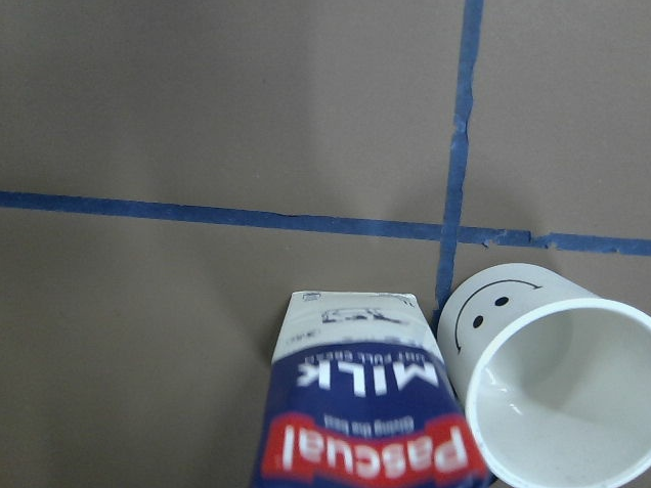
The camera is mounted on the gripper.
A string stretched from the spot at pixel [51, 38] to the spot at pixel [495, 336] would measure 27.6 cm.
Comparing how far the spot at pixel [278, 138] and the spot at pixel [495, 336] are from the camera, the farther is the spot at pixel [278, 138].
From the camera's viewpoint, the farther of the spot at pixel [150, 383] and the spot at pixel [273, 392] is the spot at pixel [150, 383].
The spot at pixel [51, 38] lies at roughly 26.0 cm from the camera.
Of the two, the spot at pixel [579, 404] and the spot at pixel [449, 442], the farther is the spot at pixel [579, 404].
